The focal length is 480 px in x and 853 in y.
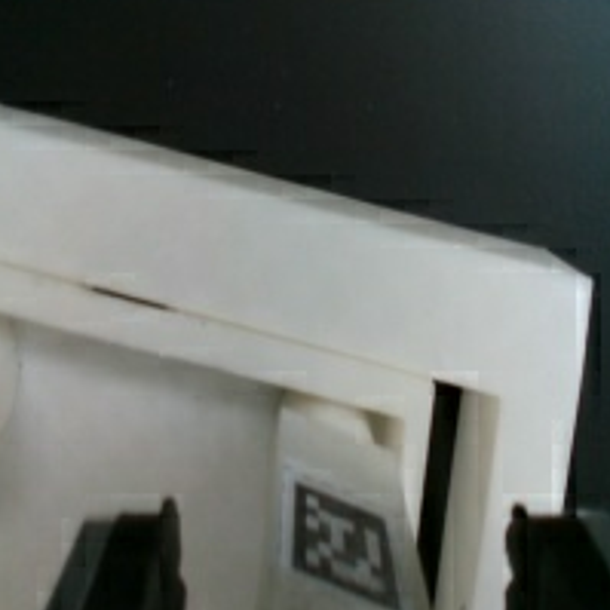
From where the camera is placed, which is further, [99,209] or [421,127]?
[421,127]

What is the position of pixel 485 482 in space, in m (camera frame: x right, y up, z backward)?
(0.048, -0.027, -0.129)

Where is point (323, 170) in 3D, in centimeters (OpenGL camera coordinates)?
(0.6, 2.3, -14.6)

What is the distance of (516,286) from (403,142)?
42 millimetres

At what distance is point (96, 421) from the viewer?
153 mm

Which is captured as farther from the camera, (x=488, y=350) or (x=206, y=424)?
(x=206, y=424)

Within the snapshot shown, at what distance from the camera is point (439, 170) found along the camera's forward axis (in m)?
0.14

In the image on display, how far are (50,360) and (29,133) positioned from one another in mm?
48

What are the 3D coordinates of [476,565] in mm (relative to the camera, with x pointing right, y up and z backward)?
(47, -40, -132)

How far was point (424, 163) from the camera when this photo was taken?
0.476 ft

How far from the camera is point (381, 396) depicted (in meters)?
0.12

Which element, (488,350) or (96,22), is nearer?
(488,350)

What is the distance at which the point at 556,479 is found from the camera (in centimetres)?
12.6

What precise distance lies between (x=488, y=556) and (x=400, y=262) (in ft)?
0.17

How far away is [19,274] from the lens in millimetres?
122

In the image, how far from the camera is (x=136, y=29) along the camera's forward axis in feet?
0.47

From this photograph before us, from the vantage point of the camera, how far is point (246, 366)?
0.406 feet

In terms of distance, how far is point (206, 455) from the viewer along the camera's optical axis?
0.505 ft

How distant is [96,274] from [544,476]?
0.12 metres

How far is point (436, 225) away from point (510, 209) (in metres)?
0.03

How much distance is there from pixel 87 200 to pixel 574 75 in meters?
0.14
